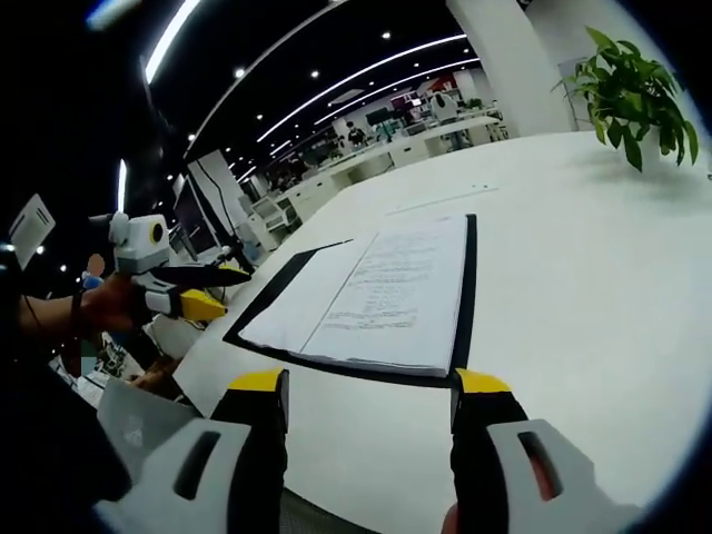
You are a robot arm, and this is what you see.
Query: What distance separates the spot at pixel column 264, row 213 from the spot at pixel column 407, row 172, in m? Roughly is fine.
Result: 2.92 m.
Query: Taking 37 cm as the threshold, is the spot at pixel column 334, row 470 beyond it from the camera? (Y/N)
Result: N.
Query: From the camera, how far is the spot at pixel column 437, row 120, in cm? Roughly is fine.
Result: 358 cm.
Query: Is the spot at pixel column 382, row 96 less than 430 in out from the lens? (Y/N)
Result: Y.
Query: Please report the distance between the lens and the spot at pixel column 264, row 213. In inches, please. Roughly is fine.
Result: 127 in.
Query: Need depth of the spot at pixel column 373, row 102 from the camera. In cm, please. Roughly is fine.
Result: 497 cm.
